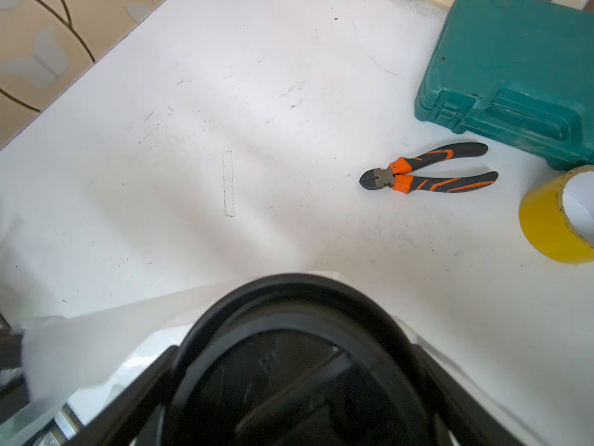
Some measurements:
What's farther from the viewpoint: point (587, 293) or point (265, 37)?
point (265, 37)
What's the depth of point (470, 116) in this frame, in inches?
11.8in
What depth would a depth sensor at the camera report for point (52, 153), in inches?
14.0in
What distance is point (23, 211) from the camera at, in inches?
13.1in
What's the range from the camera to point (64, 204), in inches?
13.1in
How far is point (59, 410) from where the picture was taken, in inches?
10.5in
